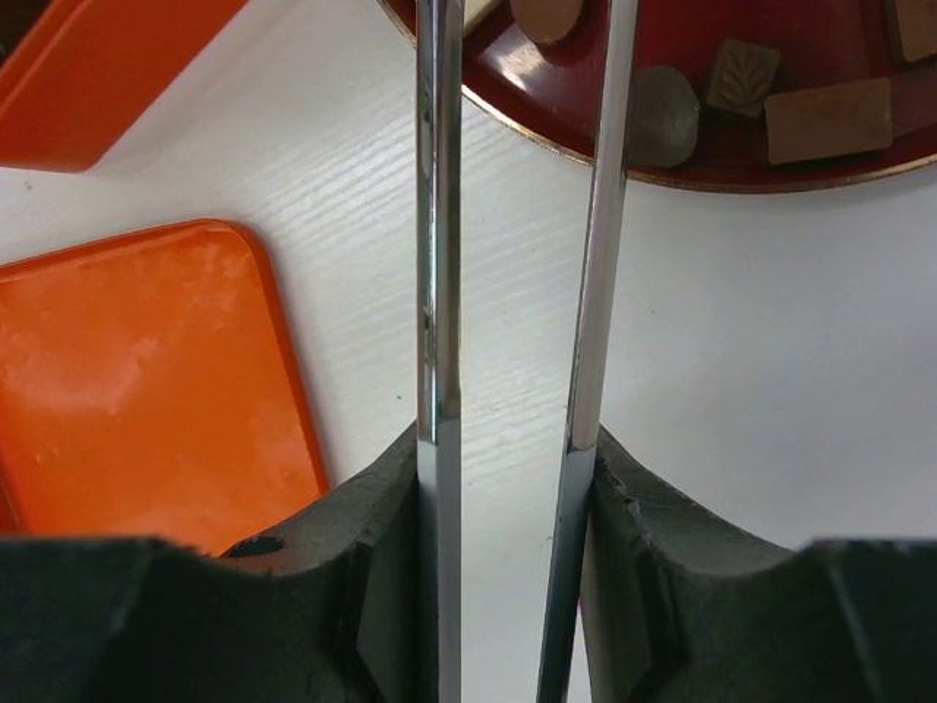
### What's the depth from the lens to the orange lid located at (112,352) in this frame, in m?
Close to 0.289 meters.

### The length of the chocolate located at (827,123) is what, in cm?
My estimate is 3.6 centimeters.

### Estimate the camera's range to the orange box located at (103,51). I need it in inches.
8.8 inches, roughly.

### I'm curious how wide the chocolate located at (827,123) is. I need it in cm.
2.0 centimeters, roughly.

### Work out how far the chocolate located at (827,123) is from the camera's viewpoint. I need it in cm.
It's about 19.5 centimeters away.

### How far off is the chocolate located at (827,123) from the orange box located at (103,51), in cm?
Around 24.8 centimeters.

